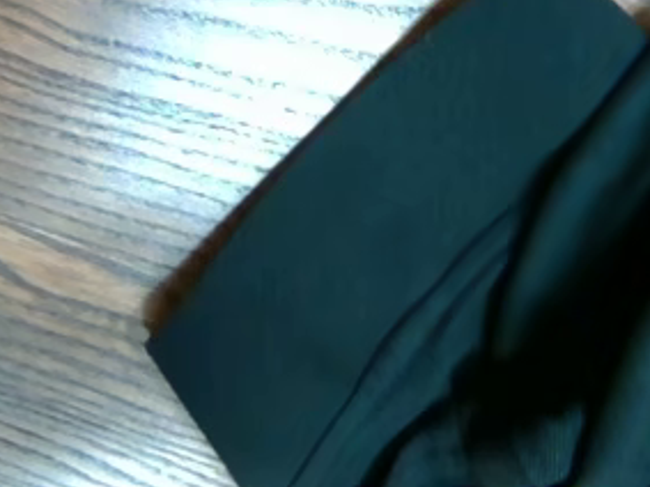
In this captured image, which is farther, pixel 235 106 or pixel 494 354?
pixel 494 354

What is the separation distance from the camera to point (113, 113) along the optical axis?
0.19 m

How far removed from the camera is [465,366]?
21.7 centimetres

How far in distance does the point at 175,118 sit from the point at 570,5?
0.11m

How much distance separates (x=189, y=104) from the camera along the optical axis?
19.3cm

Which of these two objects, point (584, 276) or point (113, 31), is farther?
point (584, 276)

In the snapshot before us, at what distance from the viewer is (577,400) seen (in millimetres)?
192

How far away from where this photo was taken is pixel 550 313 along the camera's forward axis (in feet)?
0.70

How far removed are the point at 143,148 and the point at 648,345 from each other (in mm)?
132

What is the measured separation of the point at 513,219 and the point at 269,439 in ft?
0.30

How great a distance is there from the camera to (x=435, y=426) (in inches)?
8.34

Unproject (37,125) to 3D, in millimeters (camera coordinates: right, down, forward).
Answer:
(-72, -30, 182)

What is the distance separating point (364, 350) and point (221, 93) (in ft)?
0.26

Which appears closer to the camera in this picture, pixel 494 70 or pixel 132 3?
pixel 132 3

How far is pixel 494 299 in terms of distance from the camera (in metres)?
0.22

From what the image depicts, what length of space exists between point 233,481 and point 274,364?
0.04 meters

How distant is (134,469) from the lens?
20.5cm

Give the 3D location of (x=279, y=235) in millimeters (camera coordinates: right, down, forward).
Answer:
(-13, -2, 200)

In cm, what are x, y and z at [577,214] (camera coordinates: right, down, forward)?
(6.6, -0.7, 21.0)

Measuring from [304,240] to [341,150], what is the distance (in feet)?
0.08

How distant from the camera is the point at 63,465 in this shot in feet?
0.65
